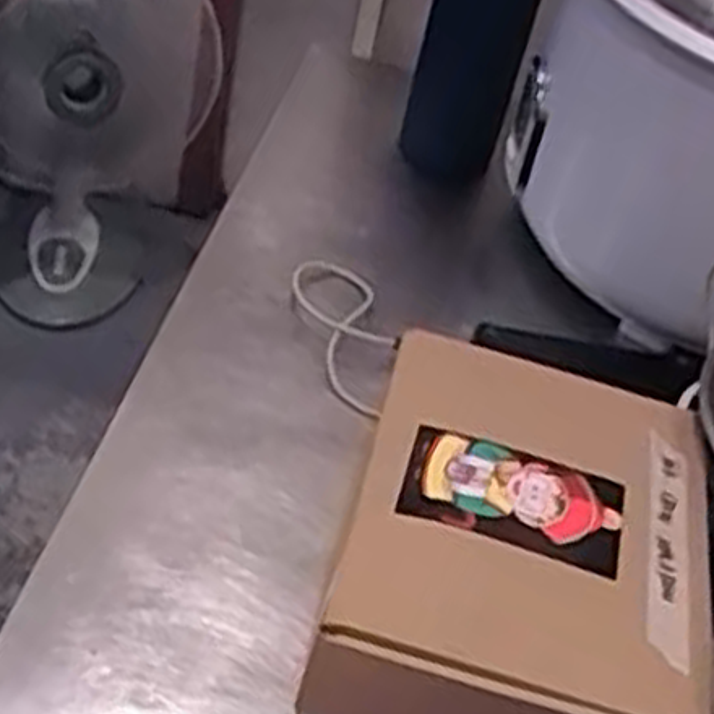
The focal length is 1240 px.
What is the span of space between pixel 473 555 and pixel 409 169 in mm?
537

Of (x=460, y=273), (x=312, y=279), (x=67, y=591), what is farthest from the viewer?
(x=460, y=273)

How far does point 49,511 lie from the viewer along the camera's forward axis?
5.635 ft

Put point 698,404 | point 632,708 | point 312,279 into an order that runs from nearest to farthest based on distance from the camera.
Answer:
point 632,708 → point 698,404 → point 312,279

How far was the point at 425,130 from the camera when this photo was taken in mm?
1089

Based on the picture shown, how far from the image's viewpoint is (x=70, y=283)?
2.02 metres

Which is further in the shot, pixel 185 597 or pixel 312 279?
pixel 312 279

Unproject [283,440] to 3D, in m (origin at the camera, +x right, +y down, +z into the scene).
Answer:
(-0.049, 0.056, 0.818)

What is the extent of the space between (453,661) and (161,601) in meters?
0.19

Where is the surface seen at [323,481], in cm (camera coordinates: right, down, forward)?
(-2.1, 7.9, 78.4)

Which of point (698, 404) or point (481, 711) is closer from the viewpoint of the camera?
point (481, 711)

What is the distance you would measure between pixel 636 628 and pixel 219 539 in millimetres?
252

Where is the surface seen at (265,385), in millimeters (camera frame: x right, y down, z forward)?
(-64, 20, 859)

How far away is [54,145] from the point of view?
189.4 centimetres

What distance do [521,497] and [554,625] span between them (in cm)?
9.4

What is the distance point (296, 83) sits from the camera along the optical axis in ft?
4.55

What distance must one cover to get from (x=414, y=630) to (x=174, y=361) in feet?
1.08

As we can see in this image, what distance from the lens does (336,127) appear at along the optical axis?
1.30 m

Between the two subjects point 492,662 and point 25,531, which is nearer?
point 492,662

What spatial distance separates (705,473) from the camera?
761mm

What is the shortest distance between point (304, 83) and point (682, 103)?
0.60m

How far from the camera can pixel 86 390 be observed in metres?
1.89

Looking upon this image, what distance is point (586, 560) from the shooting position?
668mm
